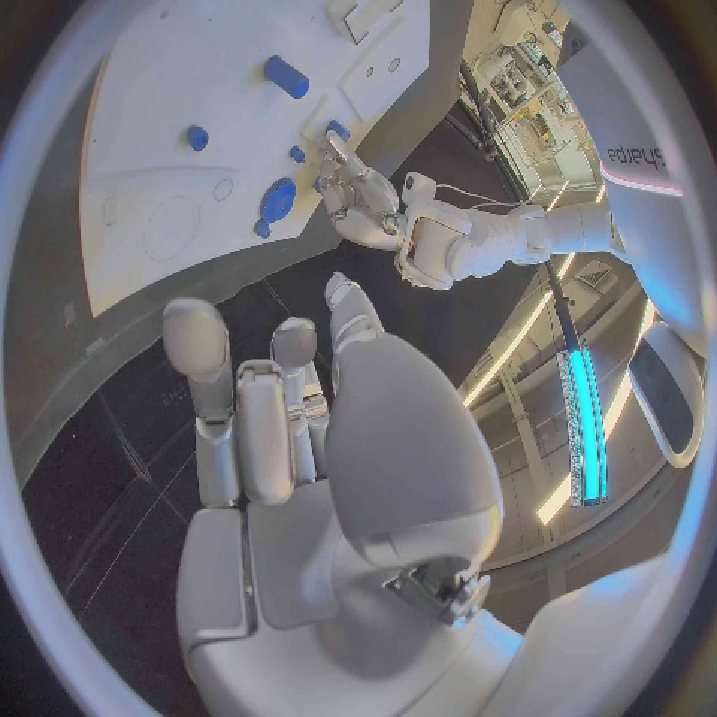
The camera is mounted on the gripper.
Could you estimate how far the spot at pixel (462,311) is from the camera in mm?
Approximately 1096 mm.
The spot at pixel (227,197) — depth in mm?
Approximately 172 mm.
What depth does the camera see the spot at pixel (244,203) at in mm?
Approximately 202 mm.
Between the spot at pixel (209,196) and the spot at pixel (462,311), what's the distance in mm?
Approximately 1252 mm.
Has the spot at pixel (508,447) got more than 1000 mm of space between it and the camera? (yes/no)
Yes.
